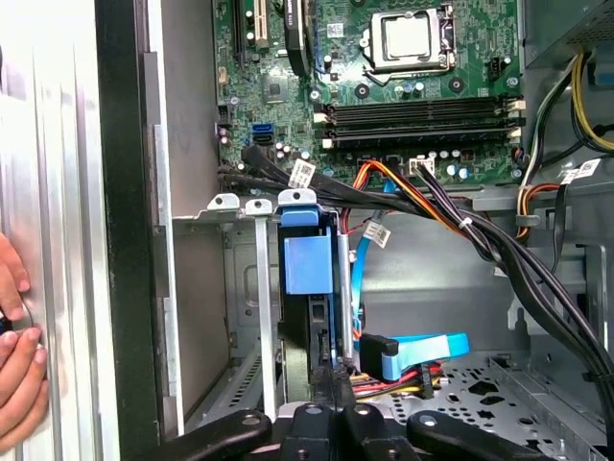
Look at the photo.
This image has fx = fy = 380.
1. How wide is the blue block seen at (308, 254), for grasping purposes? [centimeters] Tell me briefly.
Something like 2.1 centimeters.
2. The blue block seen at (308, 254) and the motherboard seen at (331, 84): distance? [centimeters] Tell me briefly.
Just about 19.1 centimeters.
